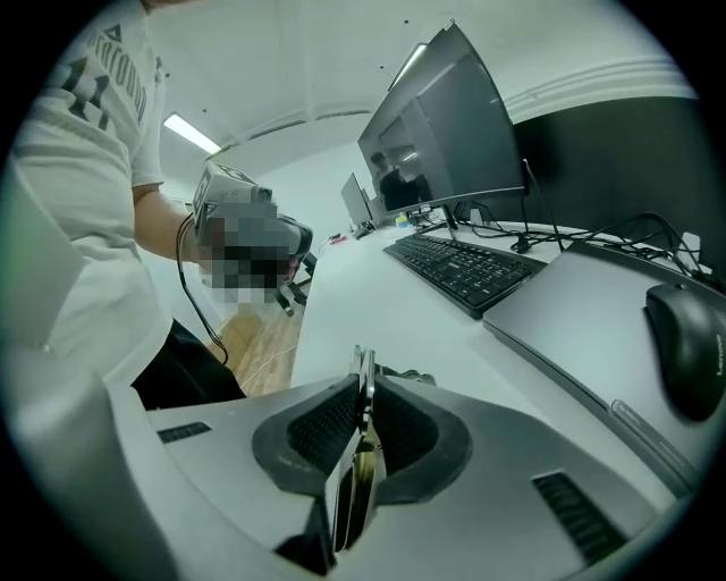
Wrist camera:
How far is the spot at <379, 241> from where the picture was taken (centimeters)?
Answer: 81.9
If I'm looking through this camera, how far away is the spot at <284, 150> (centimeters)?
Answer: 277.1
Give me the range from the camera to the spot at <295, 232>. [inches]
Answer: 5.6
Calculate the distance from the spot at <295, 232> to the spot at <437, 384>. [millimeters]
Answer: 181
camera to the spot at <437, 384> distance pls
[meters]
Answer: 0.130
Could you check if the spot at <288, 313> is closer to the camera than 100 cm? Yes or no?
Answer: No
